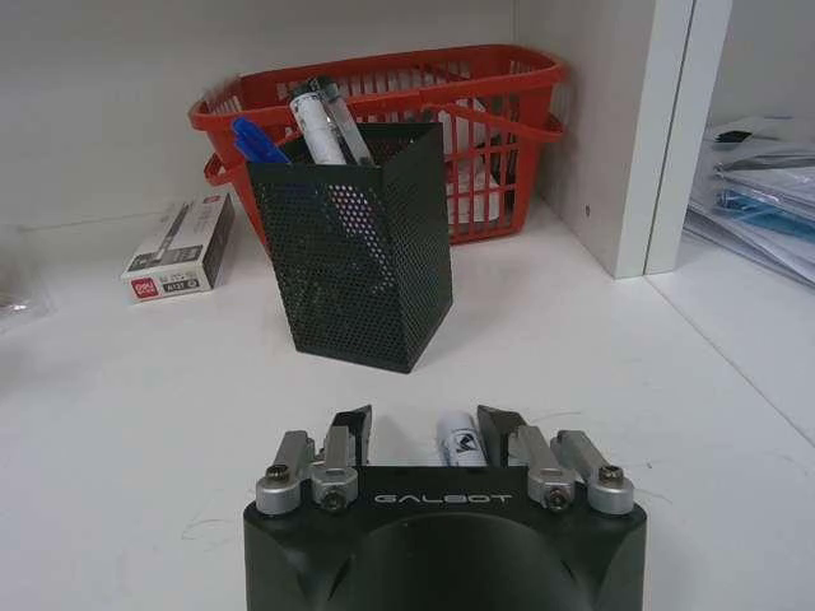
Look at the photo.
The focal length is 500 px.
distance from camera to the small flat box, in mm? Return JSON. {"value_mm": 376}
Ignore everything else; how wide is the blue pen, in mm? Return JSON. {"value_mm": 14}
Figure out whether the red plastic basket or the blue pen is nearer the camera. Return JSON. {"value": "blue pen"}
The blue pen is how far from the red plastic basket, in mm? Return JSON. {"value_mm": 147}
